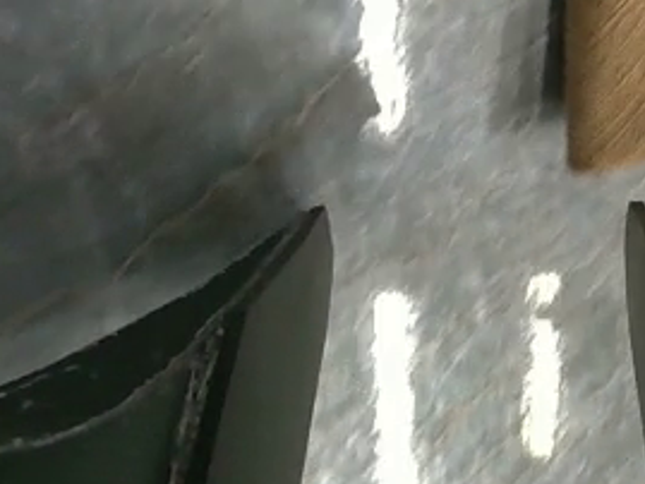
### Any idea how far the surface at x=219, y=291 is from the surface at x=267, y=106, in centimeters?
Approximately 3.9 centimeters.

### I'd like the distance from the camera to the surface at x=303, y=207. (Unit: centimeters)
Approximately 15.4 centimeters.

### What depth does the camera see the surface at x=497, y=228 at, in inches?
Approximately 7.2 inches.

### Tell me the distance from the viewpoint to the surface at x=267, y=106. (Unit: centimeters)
Approximately 14.1 centimeters.

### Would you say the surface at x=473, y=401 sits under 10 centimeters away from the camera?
No.

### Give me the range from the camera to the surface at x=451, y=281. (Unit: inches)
Approximately 7.1 inches.

